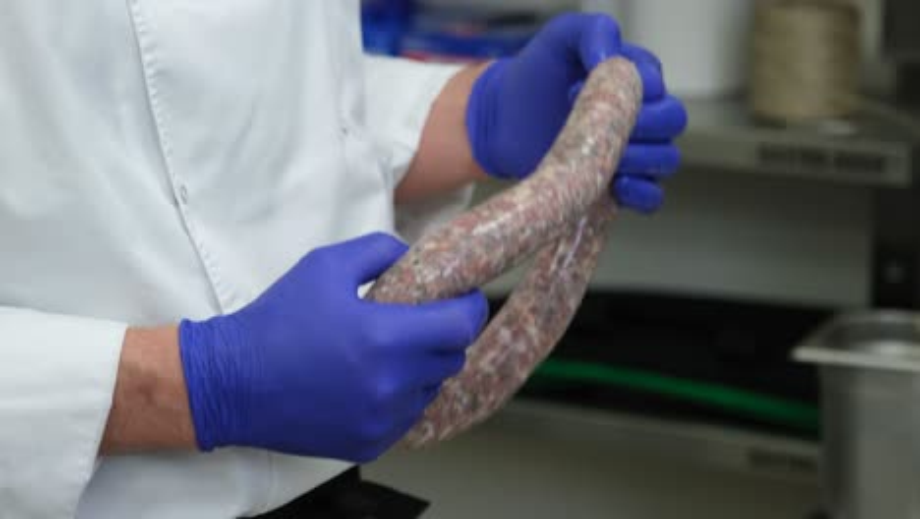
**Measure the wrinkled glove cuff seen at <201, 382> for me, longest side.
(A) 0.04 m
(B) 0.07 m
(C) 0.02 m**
B

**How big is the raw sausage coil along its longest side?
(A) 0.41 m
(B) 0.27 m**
B

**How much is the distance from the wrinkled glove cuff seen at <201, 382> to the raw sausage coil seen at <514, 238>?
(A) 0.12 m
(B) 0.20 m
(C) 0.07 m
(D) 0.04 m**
B

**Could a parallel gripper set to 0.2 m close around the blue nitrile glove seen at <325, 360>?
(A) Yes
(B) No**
A

